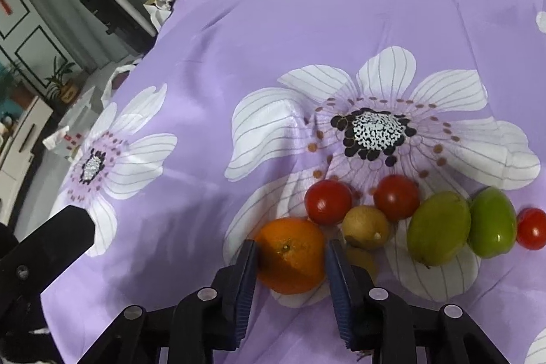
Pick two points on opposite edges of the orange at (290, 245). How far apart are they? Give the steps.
Actual size ≈ 4.1 cm
Endpoints: (288, 217), (294, 294)
Size in the image = sqrt((294 - 288)^2 + (294 - 217)^2) = 77 px
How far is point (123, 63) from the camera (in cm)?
131.5
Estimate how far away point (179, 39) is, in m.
0.326
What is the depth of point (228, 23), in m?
0.305
